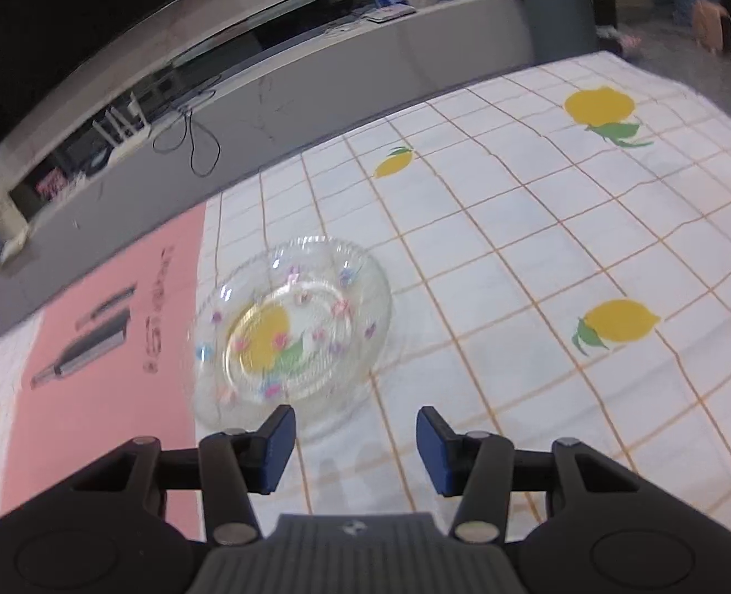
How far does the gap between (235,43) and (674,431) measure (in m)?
1.62

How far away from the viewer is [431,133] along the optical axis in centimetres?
35.9

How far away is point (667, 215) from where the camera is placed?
21.4 cm

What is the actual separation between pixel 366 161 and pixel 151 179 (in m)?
1.19

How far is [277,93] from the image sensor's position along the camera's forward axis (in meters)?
1.20

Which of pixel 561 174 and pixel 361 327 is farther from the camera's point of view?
pixel 561 174

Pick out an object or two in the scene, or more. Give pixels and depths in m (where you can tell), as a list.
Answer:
- glass plate (290,334)
- worktop (557,254): 0.227 m

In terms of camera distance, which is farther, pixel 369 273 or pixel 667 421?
pixel 369 273

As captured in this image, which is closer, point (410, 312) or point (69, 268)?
point (410, 312)

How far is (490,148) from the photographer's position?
1.031 ft

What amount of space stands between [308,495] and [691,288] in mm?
235

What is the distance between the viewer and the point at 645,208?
8.83 inches

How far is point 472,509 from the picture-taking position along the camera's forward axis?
2.42 inches

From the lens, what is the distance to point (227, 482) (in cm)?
7.0

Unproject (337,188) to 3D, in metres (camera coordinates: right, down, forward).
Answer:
(-0.024, -0.093, 0.345)

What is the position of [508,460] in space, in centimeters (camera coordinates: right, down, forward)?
(3.1, 3.5, 8.0)

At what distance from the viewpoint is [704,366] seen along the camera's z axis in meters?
0.15

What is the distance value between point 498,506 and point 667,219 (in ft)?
0.80
